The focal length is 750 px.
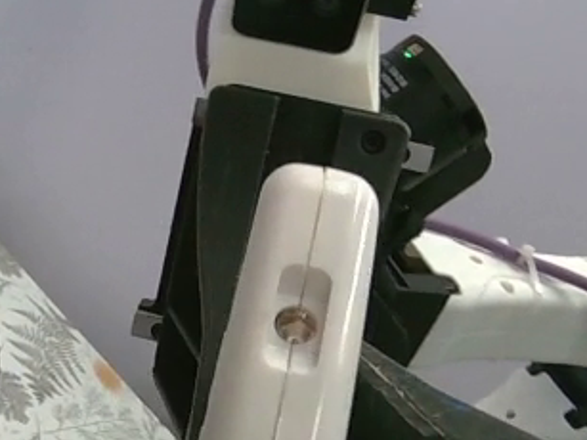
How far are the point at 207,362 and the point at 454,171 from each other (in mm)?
184

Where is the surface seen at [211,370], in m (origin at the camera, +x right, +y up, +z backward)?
(-0.023, -0.041, -0.204)

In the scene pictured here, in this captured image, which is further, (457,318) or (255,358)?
(457,318)

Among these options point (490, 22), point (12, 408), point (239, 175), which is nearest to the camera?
point (239, 175)

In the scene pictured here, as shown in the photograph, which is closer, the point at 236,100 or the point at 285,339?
the point at 285,339

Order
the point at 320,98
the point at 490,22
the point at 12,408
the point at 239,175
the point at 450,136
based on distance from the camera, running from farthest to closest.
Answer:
the point at 490,22, the point at 12,408, the point at 450,136, the point at 320,98, the point at 239,175

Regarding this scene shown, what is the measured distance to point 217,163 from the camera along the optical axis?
9.02 inches

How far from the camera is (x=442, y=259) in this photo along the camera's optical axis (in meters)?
0.409

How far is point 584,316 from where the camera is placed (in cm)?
45.3

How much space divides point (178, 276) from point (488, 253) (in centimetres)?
24.1

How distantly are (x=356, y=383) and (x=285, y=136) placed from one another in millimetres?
134

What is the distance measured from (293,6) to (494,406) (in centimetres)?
39.1

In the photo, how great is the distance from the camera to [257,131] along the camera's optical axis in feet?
0.764

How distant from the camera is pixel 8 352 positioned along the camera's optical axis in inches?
24.70

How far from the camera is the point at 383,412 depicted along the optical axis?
0.343 ft

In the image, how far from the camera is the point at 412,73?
0.328 metres

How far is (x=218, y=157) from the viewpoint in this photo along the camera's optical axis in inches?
9.04

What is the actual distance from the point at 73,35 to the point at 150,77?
0.305 ft

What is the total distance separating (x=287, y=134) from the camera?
0.239 m

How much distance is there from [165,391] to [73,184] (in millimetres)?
597

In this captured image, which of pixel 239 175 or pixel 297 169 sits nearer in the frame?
pixel 297 169

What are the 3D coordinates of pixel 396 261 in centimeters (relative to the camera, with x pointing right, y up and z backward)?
(5.0, -2.1, -39.1)

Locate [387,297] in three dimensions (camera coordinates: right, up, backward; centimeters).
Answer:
(4.3, -3.7, -36.4)
